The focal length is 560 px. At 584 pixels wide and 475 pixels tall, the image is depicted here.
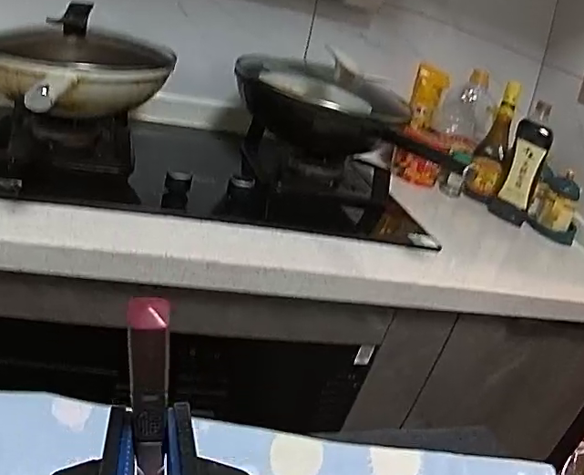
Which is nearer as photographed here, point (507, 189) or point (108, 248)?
point (108, 248)

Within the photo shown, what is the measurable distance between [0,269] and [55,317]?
0.334 ft

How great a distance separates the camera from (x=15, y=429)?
0.404 meters

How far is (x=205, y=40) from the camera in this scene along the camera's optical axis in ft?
3.677

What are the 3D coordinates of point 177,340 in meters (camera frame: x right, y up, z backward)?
(-0.152, -0.138, -0.731)

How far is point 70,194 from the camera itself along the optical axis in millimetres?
720

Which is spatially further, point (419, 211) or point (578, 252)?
point (578, 252)

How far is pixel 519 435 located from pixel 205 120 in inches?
37.49

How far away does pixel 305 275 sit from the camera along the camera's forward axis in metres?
0.719

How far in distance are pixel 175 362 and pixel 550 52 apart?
1248 mm

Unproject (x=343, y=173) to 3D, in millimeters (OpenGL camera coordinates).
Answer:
(94, 114, -1009)

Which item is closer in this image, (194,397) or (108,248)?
(108,248)

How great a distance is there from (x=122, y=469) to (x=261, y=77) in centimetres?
86.5

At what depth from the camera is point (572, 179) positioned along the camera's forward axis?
117.0 cm

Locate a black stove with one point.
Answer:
(192, 177)

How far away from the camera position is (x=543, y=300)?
876 millimetres

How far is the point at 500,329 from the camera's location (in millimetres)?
895

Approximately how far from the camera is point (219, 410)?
81.8cm

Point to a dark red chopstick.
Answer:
(148, 377)
